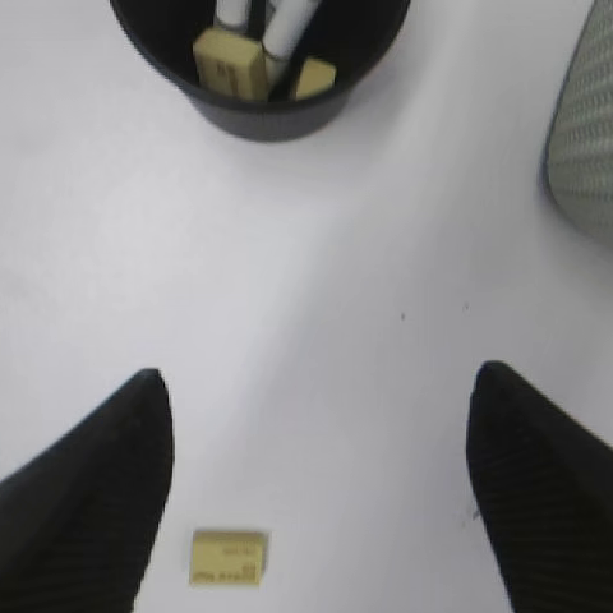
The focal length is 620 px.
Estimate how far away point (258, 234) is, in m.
0.270
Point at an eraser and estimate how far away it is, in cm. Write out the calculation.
Pixel: (230, 60)
Edge pixels: (193, 53), (266, 74)
Size in pixels = √((266 - 193)² + (74 - 53)²) = 76 px
Real size ≈ 2.5 cm
Depth = focal length · real size / size in pixels = 620 · 2.5 / 76 = 20.4 cm
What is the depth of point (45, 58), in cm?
25.1
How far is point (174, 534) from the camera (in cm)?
28.8
